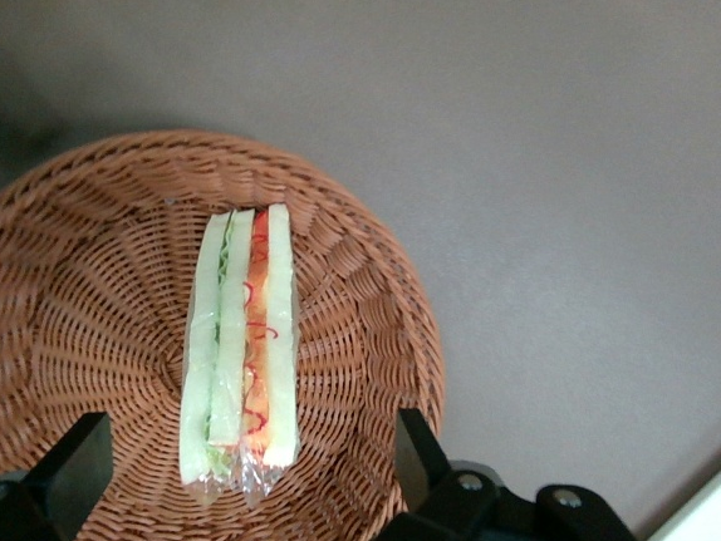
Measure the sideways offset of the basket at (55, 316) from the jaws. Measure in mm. That's 152 mm left.
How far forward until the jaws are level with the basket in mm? The basket: 139 mm.
